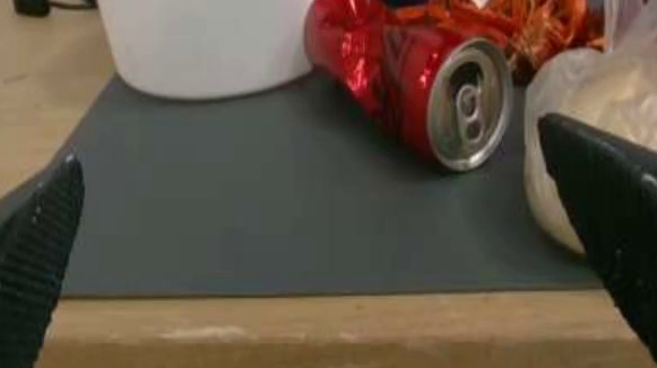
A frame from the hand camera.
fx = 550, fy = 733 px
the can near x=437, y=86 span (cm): 13.3
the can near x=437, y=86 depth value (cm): 26.9
